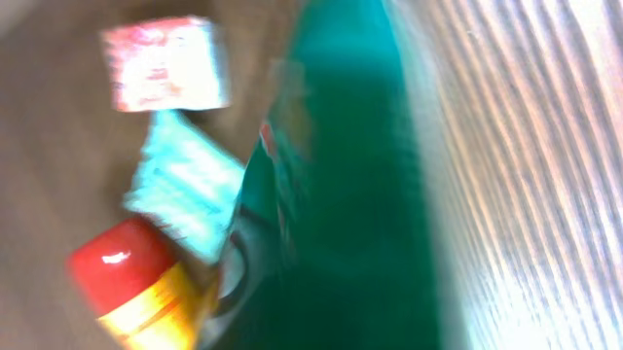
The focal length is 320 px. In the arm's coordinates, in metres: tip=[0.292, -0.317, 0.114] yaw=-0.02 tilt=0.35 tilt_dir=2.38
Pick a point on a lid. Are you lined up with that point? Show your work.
Lid: pixel (120, 262)
Going straight down, the gripper lands at: (357, 191)
Offset right in the picture ≈ -0.151 m
Offset up in the picture ≈ -0.048 m
Picture right, in the arm's axes = (cos(yaw), sin(yaw)) = (cos(-0.02), sin(-0.02)) = (1.000, -0.020)
Picture up, in the arm's axes = (-sin(yaw), cos(yaw)) = (0.020, 1.000)
Move = offset right × picture right + offset up × picture up = -0.151 × (1.000, -0.020) + (-0.048) × (0.020, 1.000) = (-0.152, -0.045) m
New position = tip + move = (0.292, -0.317) + (-0.152, -0.045) = (0.140, -0.362) m
Length of the move = √((-0.152)² + (-0.045)²) = 0.159 m
Lined up (within 0.02 m)? 0.159 ≥ 0.02, so no
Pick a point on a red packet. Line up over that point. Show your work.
Red packet: pixel (167, 76)
Going straight down, the gripper lands at: (357, 191)
Offset right in the picture ≈ -0.126 m
Offset up in the picture ≈ 0.076 m
Picture right, in the arm's axes = (cos(yaw), sin(yaw)) = (cos(-0.02), sin(-0.02)) = (1.000, -0.020)
Picture up, in the arm's axes = (-sin(yaw), cos(yaw)) = (0.020, 1.000)
Move = offset right × picture right + offset up × picture up = -0.126 × (1.000, -0.020) + 0.076 × (0.020, 1.000) = (-0.124, 0.079) m
New position = tip + move = (0.292, -0.317) + (-0.124, 0.079) = (0.168, -0.238) m
Length of the move = √((-0.124)² + 0.079²) = 0.147 m
Lined up already (within 0.02 m)? 0.147 ≥ 0.02, so no
